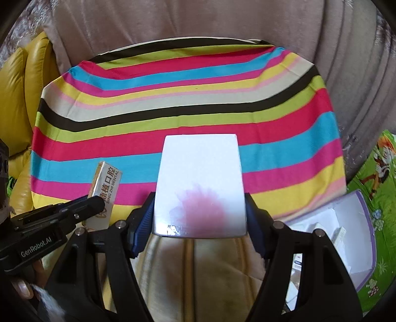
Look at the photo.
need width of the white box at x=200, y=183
6.1 centimetres
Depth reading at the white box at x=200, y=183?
10.4 centimetres
